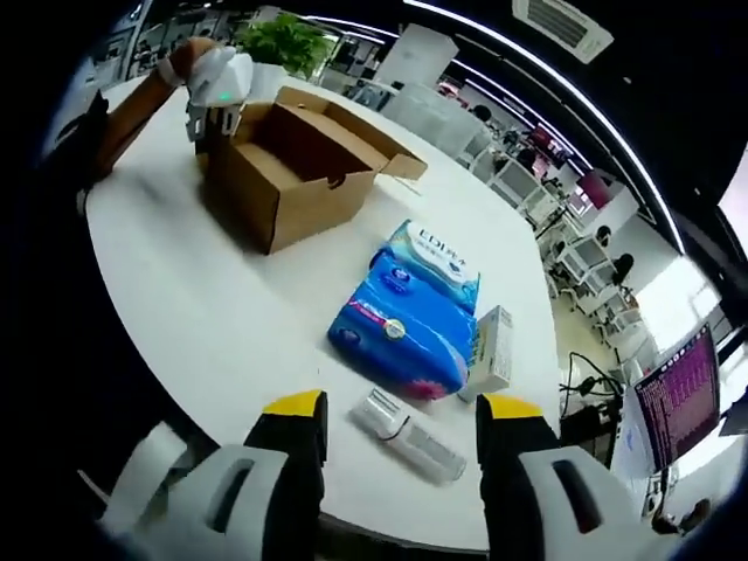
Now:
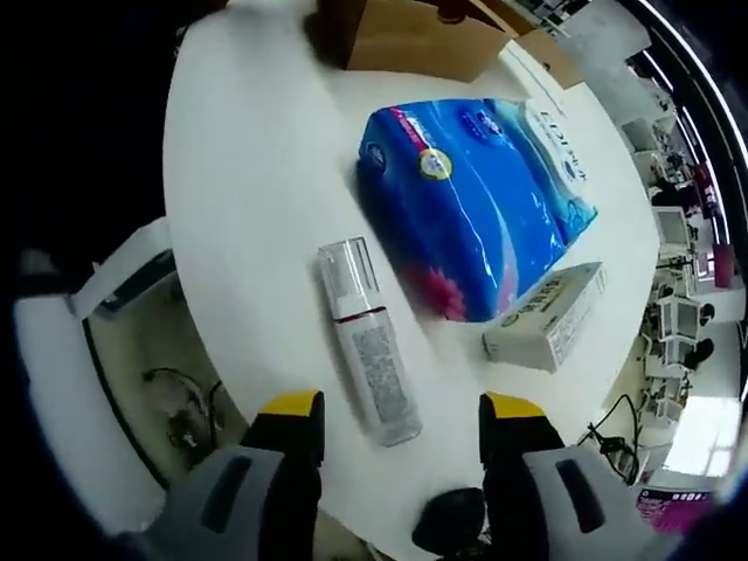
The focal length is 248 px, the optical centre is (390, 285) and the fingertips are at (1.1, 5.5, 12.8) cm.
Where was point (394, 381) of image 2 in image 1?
[438, 445]
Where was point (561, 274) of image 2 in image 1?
[477, 327]
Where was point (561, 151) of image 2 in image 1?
[444, 257]
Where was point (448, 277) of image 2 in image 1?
[428, 381]
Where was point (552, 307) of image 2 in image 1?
[485, 354]
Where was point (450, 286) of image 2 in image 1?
[431, 384]
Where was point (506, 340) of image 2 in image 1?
[472, 388]
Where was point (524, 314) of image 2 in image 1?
[472, 368]
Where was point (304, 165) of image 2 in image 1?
[295, 356]
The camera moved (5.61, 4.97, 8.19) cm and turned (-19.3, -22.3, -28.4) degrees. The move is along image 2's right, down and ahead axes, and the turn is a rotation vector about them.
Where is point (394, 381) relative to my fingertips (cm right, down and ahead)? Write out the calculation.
Same point in image 1: (438, 445)
Lens distortion: too large to triangulate
Depth: about 12.6 cm
Right of the camera: about 0.2 cm
Down from the camera: about 5.2 cm
From the fingertips = (right, down, depth) - fingertips = (0.2, 5.2, 12.6) - (1.1, 5.5, 12.8) = (-0.9, -0.3, -0.2) cm
Would the fingertips close on that exact spot? yes
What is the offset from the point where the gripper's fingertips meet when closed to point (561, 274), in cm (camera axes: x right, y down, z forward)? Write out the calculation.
Same point in image 1: (477, 327)
Lens distortion: too large to triangulate
Depth: about 19.0 cm
Right of the camera: about 15.8 cm
Down from the camera: about -1.0 cm
From the fingertips = (right, down, depth) - fingertips = (15.8, -1.0, 19.0) - (1.1, 5.5, 12.8) = (14.7, -6.5, 6.2) cm
Would the fingertips close on that exact spot? no
